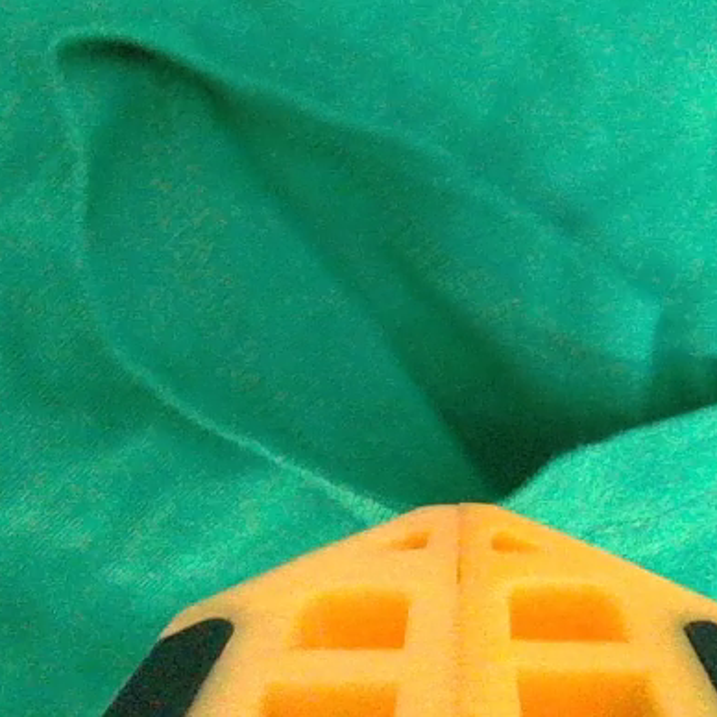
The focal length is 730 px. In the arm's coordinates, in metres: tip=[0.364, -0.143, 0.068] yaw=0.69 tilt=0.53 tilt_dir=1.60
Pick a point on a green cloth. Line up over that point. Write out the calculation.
Green cloth: pixel (316, 185)
Spot straight below the gripper: (379, 458)
Offset right in the image: about -0.010 m
Offset up in the image: about 0.050 m
Image right, in the arm's axes = (cos(yaw), sin(yaw)) = (cos(0.69), sin(0.69)) = (0.771, 0.637)
Image up, in the arm's axes = (-sin(yaw), cos(yaw)) = (-0.637, 0.771)
Move = offset right * image right + offset up * image up = -0.010 * (0.771, 0.637) + 0.050 * (-0.637, 0.771) = (-0.040, 0.032) m
New position = tip + move = (0.364, -0.143) + (-0.040, 0.032) = (0.324, -0.111) m
Distance to move = sqrt((-0.040)^2 + 0.032^2) = 0.051 m
Lined up before the move (within 0.02 m)? 0.051 >= 0.02, so no
